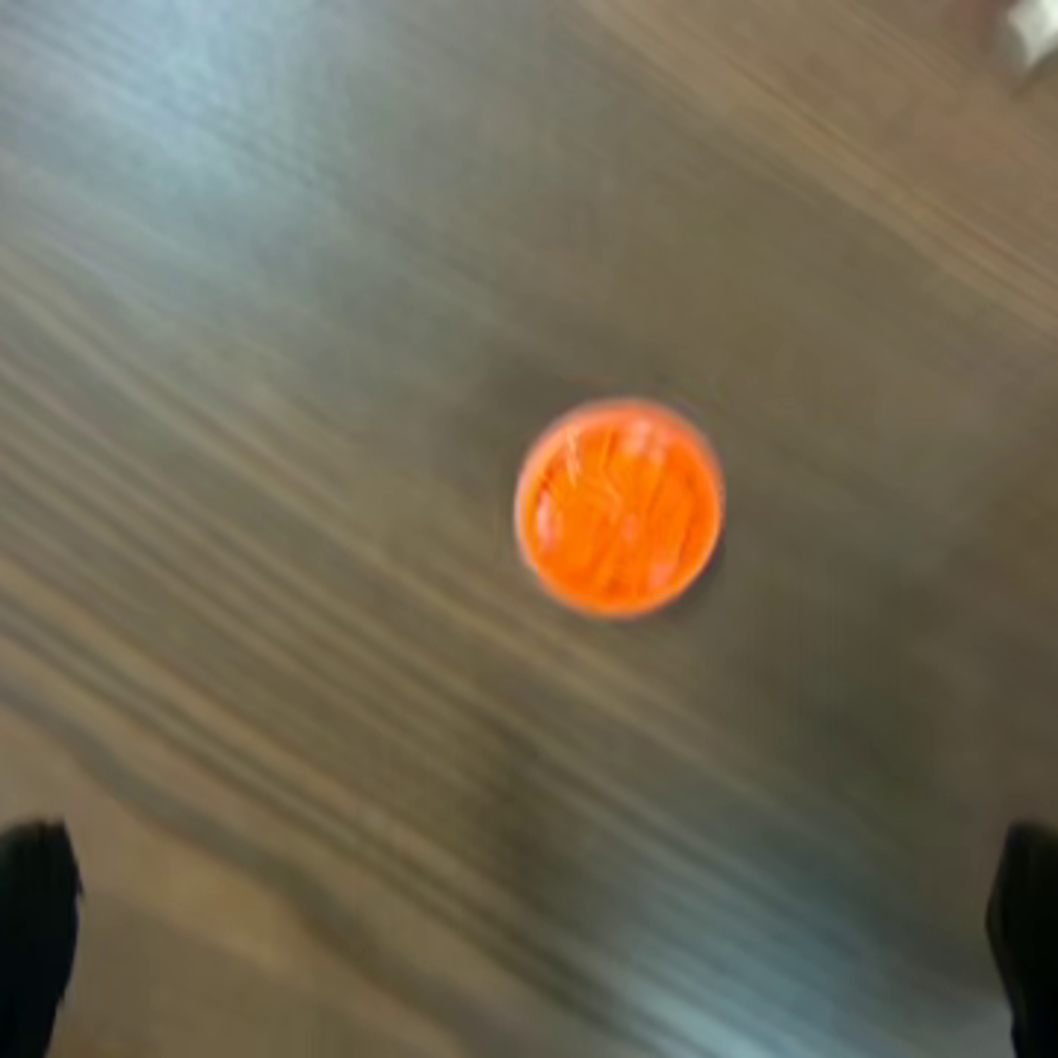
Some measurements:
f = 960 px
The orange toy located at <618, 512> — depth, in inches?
Looks like 9.3 inches.

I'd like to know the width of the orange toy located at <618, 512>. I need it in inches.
2.0 inches or so.

